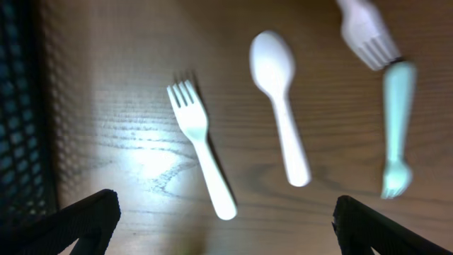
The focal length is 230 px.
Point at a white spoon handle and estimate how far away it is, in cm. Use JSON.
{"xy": [294, 158], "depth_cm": 23.9}
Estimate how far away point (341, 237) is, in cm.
9.0
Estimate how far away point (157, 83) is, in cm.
20.1
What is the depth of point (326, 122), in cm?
22.7
